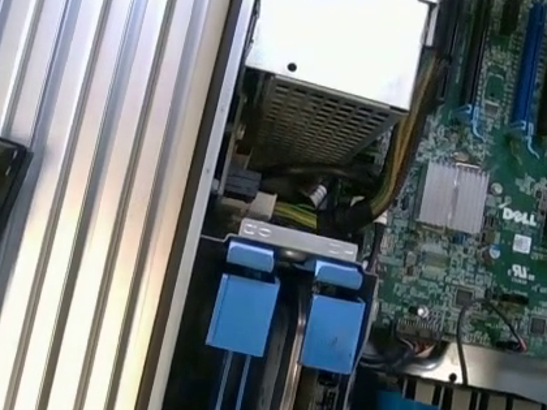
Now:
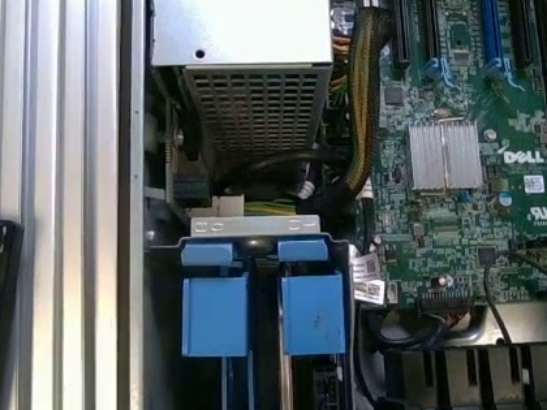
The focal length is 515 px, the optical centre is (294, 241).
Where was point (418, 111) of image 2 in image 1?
[440, 148]
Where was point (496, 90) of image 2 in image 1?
[513, 148]
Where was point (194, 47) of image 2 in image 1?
[288, 59]
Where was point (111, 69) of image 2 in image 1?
[157, 19]
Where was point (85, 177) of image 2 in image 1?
[105, 120]
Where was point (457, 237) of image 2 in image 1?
[443, 274]
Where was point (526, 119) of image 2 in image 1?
[531, 182]
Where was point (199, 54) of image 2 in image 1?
[291, 67]
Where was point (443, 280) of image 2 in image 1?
[421, 311]
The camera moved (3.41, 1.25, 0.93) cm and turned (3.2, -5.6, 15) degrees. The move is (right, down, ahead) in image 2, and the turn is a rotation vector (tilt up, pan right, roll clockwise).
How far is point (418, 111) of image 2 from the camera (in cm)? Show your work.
Match in image 1: (440, 148)
Lens distortion: small
With the camera's turn undone = (440, 148) rotated by (-3.2, 5.6, -15) degrees = (467, 133)
Shift in x = 467 - 418 = 49 px
Pixels from centre = 467 - 294 = 173 px
Depth = (focal length * move right - pixels from centre * move ahead) / shift = (515 * 3.41 - 173 * 0.93) / 49 = (1756.15 - 160.89) / 49 = 1595.26 / 49 = 32.6 cm
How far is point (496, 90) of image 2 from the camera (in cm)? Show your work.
Match in image 1: (513, 148)
Lens distortion: small
With the camera's turn undone = (513, 148) rotated by (-3.2, 5.6, -15) degrees = (542, 112)
Shift in x = 542 - 496 = 46 px
Pixels from centre = 542 - 294 = 248 px
Depth = (focal length * move right - pixels from centre * move ahead) / shift = (515 * 3.41 - 248 * 0.93) / 46 = (1756.15 - 230.64) / 46 = 1525.51 / 46 = 33.2 cm
